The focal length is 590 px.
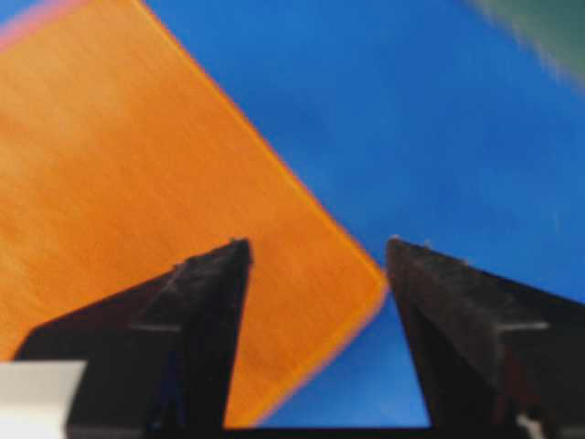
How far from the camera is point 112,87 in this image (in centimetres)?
36.3

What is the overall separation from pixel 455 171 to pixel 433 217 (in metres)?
0.030

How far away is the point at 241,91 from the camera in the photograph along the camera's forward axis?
0.353 metres

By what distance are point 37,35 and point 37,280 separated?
175mm

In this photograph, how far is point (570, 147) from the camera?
12.32 inches

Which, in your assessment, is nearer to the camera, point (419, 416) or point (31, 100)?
point (419, 416)

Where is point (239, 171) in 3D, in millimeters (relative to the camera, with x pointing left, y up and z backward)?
(27, 31, -328)

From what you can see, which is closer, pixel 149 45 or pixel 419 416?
pixel 419 416

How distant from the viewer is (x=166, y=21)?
0.384 m

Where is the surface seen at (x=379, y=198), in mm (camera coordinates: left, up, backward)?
(-48, 16, -313)

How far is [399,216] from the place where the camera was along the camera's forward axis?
0.307 m

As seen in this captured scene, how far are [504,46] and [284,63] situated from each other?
0.423ft

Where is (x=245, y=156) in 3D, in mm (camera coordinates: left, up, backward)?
(24, 40, -332)

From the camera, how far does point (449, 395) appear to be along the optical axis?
4.81 inches

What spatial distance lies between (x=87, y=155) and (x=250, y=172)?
98mm

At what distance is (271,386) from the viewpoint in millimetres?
277

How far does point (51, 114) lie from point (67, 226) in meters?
0.079

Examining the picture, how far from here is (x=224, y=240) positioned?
0.311 meters

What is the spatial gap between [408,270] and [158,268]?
0.197 metres

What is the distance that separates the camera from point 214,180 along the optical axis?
12.88 inches
